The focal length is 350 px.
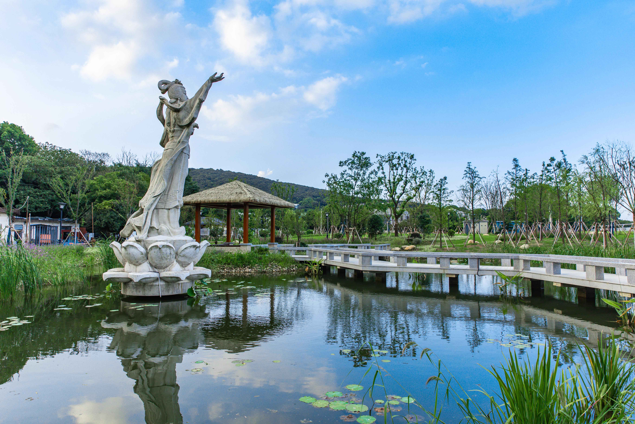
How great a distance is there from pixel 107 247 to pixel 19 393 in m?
8.56

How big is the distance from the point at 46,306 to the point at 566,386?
7491 mm

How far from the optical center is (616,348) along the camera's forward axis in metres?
2.04

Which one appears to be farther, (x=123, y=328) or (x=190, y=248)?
(x=190, y=248)

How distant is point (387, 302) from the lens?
734cm

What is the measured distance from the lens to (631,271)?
233 inches

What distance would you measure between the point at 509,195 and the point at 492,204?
251 cm

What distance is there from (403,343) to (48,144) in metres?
38.9

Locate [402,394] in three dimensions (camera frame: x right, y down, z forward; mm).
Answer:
(738, 1573, 3012)

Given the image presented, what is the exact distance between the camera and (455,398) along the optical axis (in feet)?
9.71

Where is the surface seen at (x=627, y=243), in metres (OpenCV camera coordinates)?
(9.19, 0.94, 10.33)

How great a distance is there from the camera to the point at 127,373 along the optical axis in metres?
3.38

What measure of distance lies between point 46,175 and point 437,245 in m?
29.6

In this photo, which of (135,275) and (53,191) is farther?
(53,191)

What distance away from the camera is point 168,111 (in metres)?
7.64

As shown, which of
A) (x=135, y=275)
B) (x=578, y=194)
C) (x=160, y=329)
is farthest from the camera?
(x=578, y=194)

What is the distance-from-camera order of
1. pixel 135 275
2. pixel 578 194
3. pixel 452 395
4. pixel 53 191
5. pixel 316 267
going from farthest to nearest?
1. pixel 53 191
2. pixel 578 194
3. pixel 316 267
4. pixel 135 275
5. pixel 452 395

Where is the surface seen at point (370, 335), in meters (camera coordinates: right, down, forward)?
(0.72, 1.69, 4.77)

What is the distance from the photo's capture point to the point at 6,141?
27.7 m

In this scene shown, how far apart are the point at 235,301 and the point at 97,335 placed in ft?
8.78

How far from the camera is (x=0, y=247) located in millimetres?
6957

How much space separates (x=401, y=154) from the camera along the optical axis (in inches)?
1059

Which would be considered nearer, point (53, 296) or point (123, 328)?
point (123, 328)
